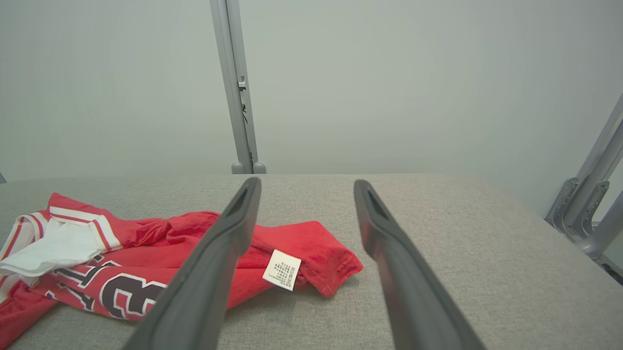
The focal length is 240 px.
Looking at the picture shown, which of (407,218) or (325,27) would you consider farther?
(325,27)

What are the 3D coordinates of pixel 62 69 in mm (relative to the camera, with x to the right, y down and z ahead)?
(-700, -292, 635)

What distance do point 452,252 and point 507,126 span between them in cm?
58.7

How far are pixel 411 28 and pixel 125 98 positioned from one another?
0.793 metres

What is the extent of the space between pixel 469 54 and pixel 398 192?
44.5 centimetres

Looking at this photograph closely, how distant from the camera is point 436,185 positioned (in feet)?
1.362

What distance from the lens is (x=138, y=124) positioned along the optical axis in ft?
2.327

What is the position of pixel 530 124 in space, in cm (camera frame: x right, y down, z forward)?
(62.6, -13.4, 64.2)

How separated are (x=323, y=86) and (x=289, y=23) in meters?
0.167

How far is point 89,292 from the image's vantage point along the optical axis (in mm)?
190

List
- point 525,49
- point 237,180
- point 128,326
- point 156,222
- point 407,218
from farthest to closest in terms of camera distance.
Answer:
1. point 525,49
2. point 237,180
3. point 407,218
4. point 156,222
5. point 128,326

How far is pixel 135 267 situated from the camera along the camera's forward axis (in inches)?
7.95

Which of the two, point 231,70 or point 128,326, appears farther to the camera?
point 231,70

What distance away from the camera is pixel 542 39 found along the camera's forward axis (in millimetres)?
536

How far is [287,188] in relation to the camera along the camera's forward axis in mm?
401

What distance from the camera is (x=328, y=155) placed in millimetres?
731

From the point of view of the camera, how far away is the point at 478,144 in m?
0.683

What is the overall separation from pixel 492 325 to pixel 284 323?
185mm

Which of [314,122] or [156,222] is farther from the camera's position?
[314,122]

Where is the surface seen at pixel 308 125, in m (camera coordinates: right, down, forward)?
(-0.002, -0.136, 0.686)

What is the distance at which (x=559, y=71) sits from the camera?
22.29 inches

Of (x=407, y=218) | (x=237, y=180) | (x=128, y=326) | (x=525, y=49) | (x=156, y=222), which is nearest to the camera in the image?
(x=128, y=326)

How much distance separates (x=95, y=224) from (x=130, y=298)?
12.5cm
